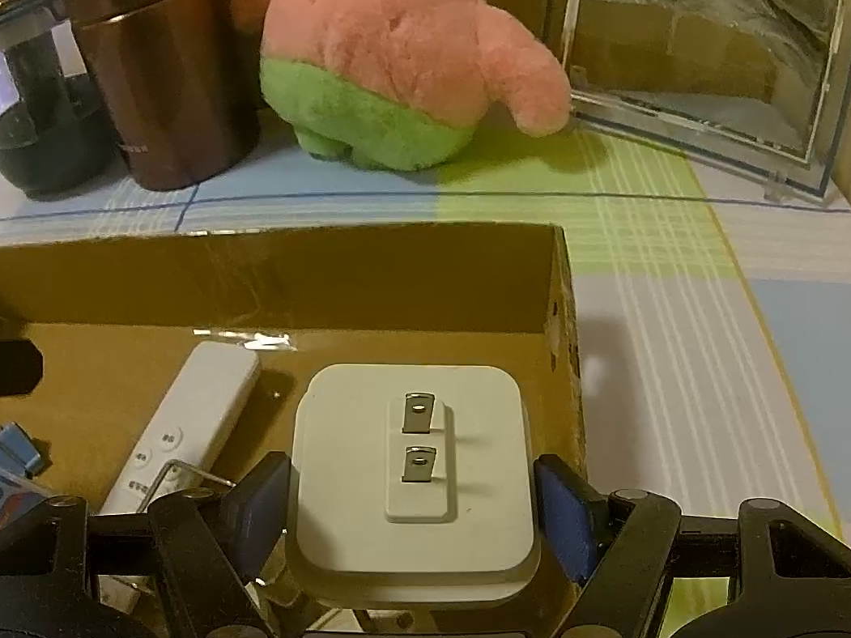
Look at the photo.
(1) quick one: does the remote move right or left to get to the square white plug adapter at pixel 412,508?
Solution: right
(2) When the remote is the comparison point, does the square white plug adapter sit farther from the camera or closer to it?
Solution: closer
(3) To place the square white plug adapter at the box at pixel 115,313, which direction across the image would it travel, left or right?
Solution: left
